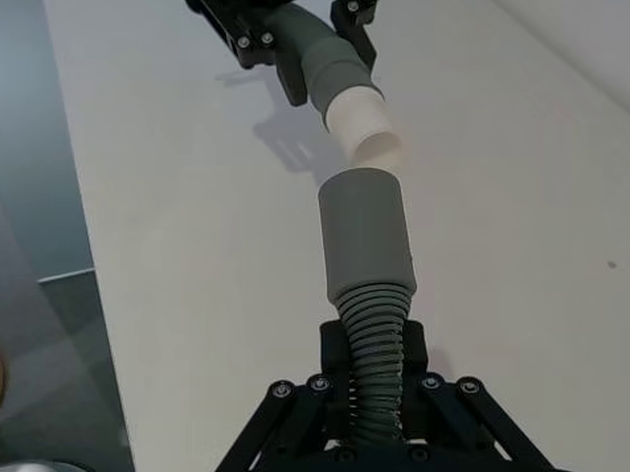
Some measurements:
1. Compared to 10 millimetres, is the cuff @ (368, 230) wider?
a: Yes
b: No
a
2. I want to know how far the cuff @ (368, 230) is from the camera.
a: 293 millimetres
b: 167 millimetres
b
